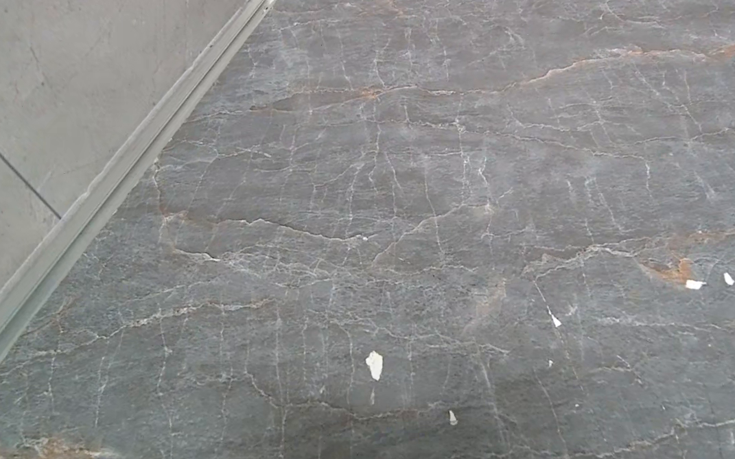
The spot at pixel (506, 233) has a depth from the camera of 0.199 meters.
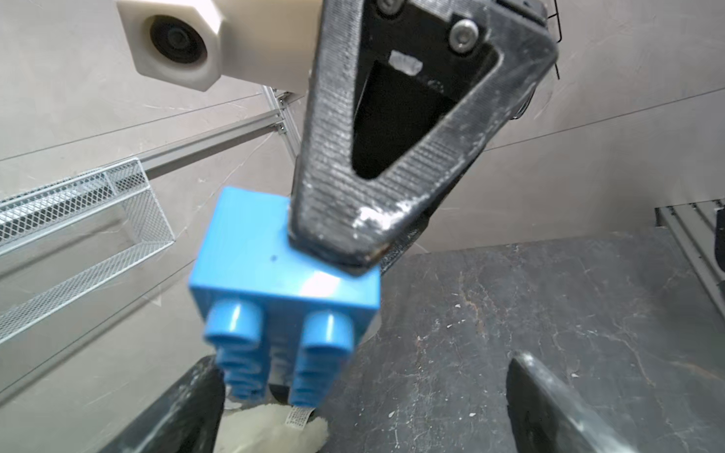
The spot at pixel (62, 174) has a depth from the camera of 0.481 meters.
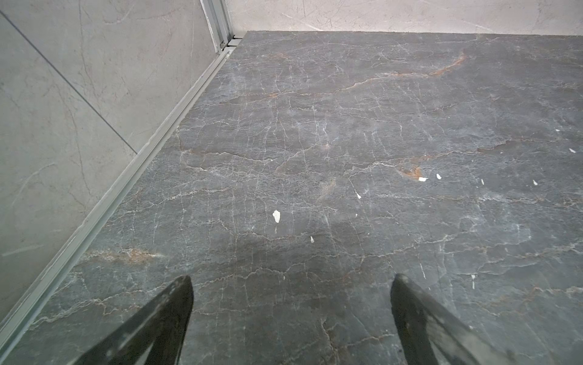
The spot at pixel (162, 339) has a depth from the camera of 0.079 meters.
